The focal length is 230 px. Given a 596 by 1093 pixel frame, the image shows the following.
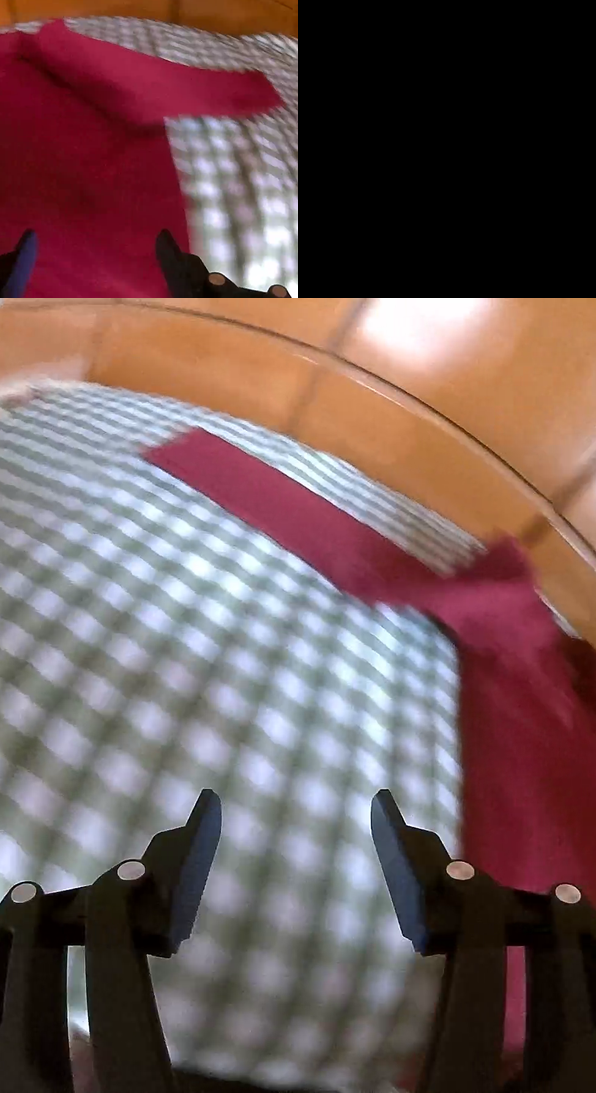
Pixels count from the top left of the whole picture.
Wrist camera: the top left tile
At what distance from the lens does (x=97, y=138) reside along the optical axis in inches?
10.29

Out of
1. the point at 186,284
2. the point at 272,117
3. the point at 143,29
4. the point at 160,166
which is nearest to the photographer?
the point at 186,284

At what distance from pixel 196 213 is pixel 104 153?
0.375 ft

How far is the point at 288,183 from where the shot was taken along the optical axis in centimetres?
25.9

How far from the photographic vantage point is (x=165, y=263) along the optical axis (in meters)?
0.095

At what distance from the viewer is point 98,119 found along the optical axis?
0.926 ft

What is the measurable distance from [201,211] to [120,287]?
0.104 meters

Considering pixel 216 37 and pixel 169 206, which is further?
pixel 216 37

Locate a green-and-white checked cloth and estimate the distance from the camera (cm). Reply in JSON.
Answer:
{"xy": [282, 196], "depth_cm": 24.3}

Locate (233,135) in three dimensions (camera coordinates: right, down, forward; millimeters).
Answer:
(114, -20, 297)

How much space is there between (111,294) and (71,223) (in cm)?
7.4

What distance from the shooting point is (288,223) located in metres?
0.219

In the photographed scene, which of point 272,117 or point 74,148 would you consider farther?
point 272,117

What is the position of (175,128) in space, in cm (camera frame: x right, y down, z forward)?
(3.4, -2.6, 28.9)

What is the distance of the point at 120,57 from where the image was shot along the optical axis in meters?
0.313

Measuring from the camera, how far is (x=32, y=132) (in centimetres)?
25.7

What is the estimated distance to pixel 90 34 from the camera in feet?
1.470

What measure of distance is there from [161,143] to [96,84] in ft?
0.391
